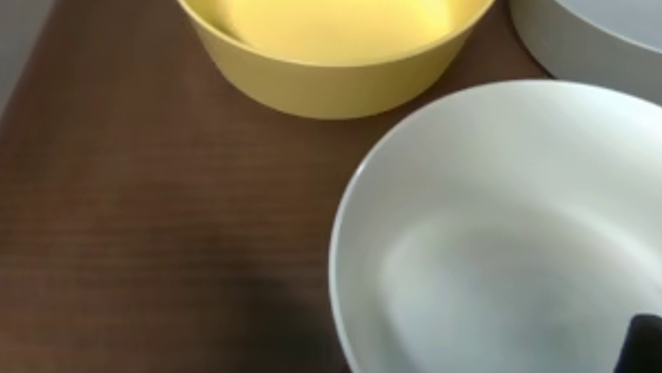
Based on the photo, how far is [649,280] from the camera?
0.748 feet

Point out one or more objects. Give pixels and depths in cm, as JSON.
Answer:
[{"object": "white bowl", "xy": [592, 294], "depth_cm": 22.8}]

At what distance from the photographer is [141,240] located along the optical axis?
23.7 centimetres

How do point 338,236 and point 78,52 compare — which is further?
point 78,52

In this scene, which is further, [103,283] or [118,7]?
[118,7]

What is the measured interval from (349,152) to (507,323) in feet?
0.251

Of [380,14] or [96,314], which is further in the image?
[380,14]

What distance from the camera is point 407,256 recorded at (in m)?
0.225

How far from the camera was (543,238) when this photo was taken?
0.773 ft

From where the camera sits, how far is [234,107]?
267mm

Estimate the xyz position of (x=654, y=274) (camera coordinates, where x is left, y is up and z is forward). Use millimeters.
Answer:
(-95, -25, 228)

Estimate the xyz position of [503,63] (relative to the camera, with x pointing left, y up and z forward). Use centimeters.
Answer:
(-6.5, 4.8, 27.8)

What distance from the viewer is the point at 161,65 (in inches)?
10.94

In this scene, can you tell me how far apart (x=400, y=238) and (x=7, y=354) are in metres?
0.124

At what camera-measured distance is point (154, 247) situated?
9.30 inches

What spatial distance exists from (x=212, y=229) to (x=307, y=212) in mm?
32

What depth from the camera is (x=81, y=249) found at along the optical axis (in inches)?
9.26

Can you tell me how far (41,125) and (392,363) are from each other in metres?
0.153
